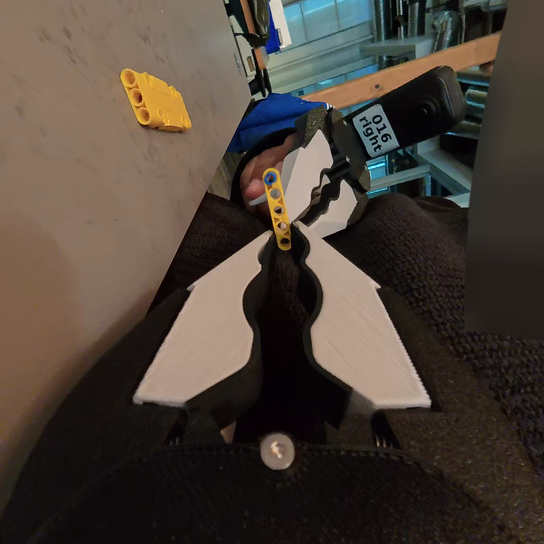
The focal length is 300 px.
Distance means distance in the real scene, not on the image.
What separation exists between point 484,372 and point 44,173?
18.8 cm

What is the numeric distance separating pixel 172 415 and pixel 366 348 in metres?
0.047

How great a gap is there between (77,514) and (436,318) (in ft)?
0.523

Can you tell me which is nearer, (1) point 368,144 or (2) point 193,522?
(2) point 193,522

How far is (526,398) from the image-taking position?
130 mm

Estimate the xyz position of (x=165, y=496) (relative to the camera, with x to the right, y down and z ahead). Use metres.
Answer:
(-0.016, 0.035, 0.048)

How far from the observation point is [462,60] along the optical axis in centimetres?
237.1

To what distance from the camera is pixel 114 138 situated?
0.122 metres

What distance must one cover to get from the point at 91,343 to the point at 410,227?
0.205 meters

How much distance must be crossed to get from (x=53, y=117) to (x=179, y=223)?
0.072 meters

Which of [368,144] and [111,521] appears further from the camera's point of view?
[368,144]

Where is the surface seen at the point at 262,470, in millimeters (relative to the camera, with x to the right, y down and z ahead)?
(-1, 33, 51)

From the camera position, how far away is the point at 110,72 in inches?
5.12

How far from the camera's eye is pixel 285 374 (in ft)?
0.460

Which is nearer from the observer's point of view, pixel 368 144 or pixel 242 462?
pixel 242 462

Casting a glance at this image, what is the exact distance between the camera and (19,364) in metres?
0.070

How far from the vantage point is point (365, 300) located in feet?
0.298

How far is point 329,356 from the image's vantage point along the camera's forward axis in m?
0.074

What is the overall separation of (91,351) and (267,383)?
0.254ft

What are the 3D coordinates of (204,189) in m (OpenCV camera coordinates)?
(-0.046, -0.058, 0.209)

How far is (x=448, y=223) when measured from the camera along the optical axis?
0.773 ft
